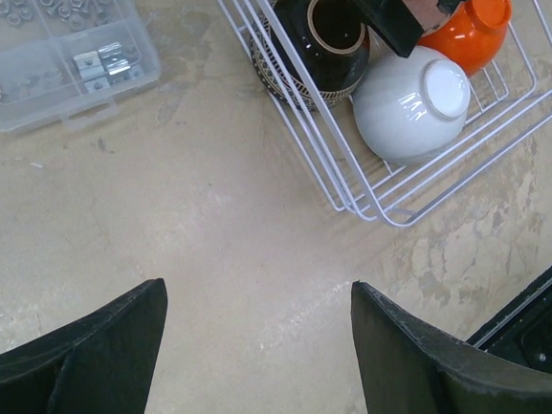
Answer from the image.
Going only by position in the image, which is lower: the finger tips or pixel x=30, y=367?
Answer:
pixel x=30, y=367
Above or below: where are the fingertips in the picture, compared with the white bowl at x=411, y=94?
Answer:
below
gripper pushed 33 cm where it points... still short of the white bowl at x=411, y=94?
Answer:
no
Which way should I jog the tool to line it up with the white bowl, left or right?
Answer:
right
